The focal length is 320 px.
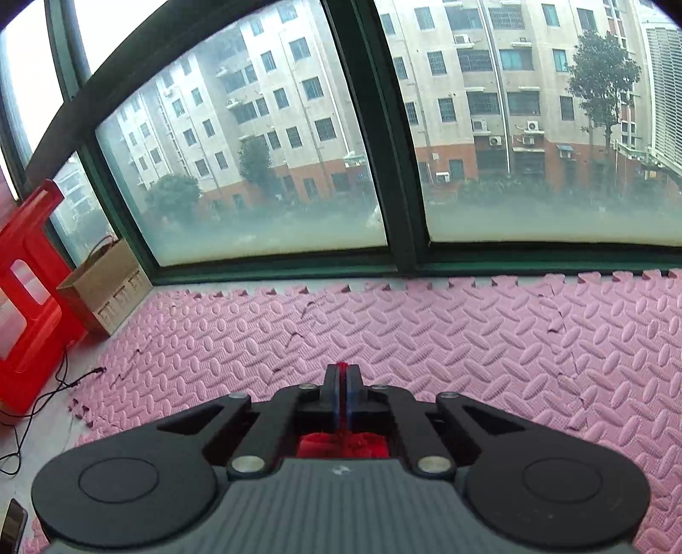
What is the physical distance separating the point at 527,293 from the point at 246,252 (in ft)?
1.51

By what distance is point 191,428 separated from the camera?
0.233 feet

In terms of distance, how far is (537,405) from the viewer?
0.699ft

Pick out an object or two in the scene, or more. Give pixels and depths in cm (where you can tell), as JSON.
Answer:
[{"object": "window", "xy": [384, 128]}, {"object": "cardboard box", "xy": [107, 290], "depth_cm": 53.0}, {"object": "red stool", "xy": [30, 290]}]

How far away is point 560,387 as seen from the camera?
0.22 m

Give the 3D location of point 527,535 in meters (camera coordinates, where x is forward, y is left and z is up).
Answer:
(0.032, -0.029, -0.038)

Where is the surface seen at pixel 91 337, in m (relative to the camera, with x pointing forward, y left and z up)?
(0.555, 0.571, -0.097)

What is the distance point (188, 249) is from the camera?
607 mm

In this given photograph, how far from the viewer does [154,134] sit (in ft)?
1.45

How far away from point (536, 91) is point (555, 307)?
245 mm

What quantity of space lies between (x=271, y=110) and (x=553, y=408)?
0.47 metres

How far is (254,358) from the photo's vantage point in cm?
35.6

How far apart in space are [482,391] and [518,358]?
0.165ft

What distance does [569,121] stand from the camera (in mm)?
253

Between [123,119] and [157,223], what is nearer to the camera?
[123,119]

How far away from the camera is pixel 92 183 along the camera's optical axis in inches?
19.87

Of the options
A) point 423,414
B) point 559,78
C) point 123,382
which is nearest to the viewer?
point 423,414
